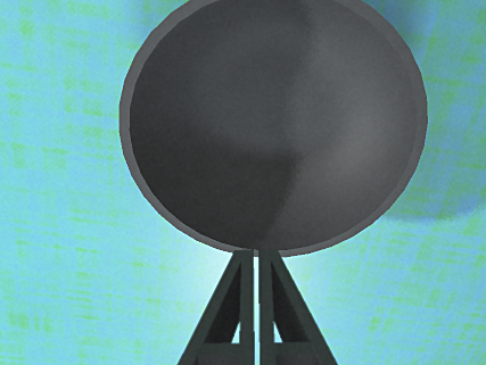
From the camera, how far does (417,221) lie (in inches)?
7.59

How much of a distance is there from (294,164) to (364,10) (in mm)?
64

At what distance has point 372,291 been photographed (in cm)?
21.2

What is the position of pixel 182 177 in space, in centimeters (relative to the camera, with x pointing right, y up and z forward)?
(-2.0, 0.2, 16.7)

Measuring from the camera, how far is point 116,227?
0.20m

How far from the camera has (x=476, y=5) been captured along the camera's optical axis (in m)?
0.15

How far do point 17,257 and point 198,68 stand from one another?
0.11m

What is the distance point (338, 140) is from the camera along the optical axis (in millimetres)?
169

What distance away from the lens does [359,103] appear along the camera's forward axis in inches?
6.34

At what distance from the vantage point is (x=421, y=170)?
0.595ft

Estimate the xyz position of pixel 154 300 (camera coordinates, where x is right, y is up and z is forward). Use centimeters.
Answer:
(-3.8, -5.0, 21.7)

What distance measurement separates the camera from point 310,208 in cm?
17.2

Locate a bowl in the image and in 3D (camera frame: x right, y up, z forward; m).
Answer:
(273, 116), at (0.010, 0.022, 0.167)
